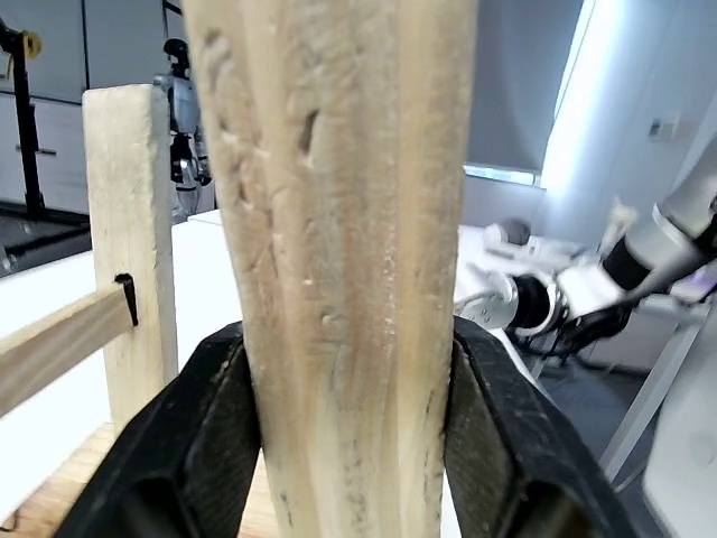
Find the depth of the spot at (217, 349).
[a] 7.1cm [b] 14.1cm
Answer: [a]
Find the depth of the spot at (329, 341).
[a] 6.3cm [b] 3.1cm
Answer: [a]
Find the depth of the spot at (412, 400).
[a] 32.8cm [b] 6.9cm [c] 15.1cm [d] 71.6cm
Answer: [b]
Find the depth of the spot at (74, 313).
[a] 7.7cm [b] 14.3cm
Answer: [b]
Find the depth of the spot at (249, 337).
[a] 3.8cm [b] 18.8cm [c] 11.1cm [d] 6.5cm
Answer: [d]
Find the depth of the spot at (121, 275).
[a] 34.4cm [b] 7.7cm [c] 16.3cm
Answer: [c]
